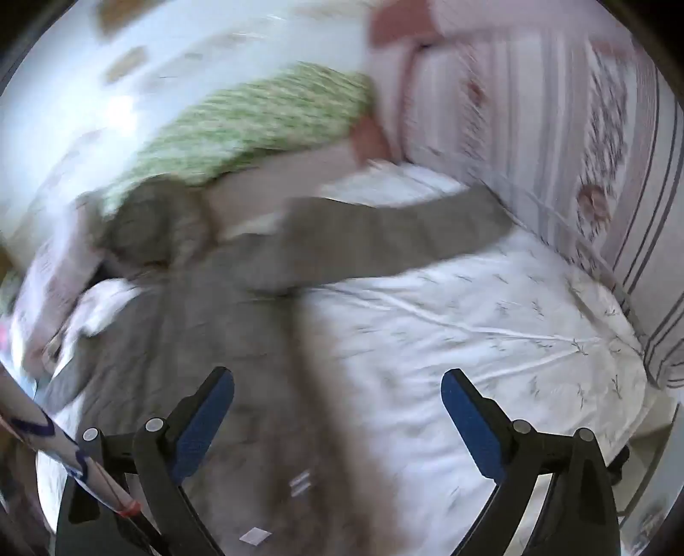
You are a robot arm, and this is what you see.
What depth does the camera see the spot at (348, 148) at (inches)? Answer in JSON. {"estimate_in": 19.6}
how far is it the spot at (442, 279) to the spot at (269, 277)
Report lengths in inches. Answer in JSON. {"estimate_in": 8.3}
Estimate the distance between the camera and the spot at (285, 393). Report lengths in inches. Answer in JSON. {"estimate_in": 8.4}
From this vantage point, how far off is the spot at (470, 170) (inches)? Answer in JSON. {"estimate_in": 14.4}
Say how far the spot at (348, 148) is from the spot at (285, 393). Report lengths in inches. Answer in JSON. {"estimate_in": 19.4}
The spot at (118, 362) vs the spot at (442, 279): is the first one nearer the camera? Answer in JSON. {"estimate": true}
